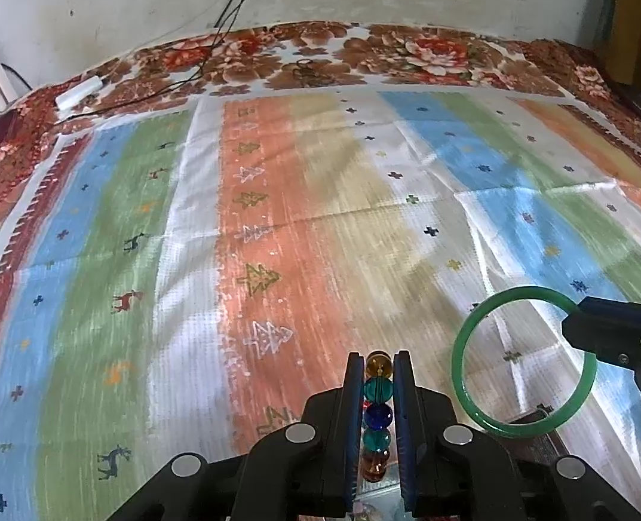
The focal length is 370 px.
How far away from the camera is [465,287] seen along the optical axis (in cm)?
33.2

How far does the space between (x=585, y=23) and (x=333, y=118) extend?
3.870 ft

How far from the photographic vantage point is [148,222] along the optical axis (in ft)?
1.364

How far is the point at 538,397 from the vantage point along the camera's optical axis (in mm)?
239

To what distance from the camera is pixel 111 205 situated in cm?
44.8

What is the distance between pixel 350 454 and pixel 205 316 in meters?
0.267

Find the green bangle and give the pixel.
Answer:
(464, 359)

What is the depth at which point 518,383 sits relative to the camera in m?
0.252

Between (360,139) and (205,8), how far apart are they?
71.1 cm

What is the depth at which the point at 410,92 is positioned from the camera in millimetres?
719

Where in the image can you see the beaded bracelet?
(377,416)

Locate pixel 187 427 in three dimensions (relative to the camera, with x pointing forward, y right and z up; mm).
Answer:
(241, -103, -121)

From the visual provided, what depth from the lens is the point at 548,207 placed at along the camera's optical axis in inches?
16.75

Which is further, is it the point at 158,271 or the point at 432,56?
the point at 432,56

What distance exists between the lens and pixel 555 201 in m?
0.437

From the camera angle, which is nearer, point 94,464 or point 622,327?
point 622,327

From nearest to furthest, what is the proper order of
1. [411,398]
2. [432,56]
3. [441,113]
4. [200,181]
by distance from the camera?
[411,398]
[200,181]
[441,113]
[432,56]

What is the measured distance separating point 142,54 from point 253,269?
901 millimetres

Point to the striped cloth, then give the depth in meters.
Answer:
(132, 252), 0.378 meters

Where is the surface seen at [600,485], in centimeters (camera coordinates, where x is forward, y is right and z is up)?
(4.4, 5.1, -4.3)
